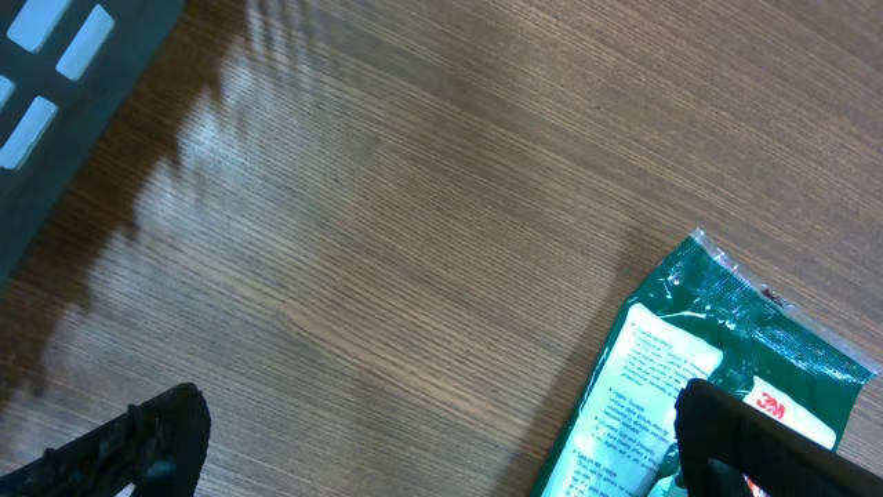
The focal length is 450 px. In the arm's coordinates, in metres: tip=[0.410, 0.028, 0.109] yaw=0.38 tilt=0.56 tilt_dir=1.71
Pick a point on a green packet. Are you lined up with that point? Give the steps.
Green packet: at (707, 326)
Spot straight below the gripper: (404, 341)
Gap right in the image ~ 0.152 m
Gap up in the image ~ 0.007 m
Image right, in the arm's axes = (cos(yaw), sin(yaw)) = (cos(0.38), sin(0.38)) = (0.929, 0.371)
Image up, in the arm's axes = (-sin(yaw), cos(yaw)) = (-0.371, 0.929)
Move = gap right * image right + gap up * image up = 0.152 * (0.929, 0.371) + 0.007 * (-0.371, 0.929) = (0.139, 0.063) m
Goal = tip + move = (0.410, 0.028) + (0.139, 0.063) = (0.549, 0.091) m
Distance to move = sqrt(0.139**2 + 0.063**2) = 0.153 m
Lined up (within 0.02 m)? 0.153 >= 0.02, so no
